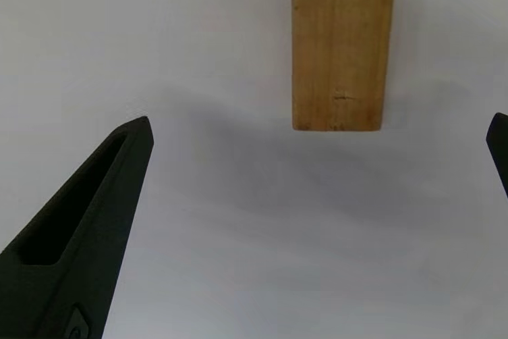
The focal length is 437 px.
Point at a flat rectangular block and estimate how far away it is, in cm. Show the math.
Location: (343, 29)
Edge pixels: (291, 30), (391, 30)
Size in pixels = 391 - 291 = 100 px
Real size ≈ 2.8 cm
Distance from the camera = focal length * real size / size in pixels = 437 * 2.8 / 100 = 12.2 cm
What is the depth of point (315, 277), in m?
0.231
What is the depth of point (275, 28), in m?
0.174
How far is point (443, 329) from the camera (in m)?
0.244
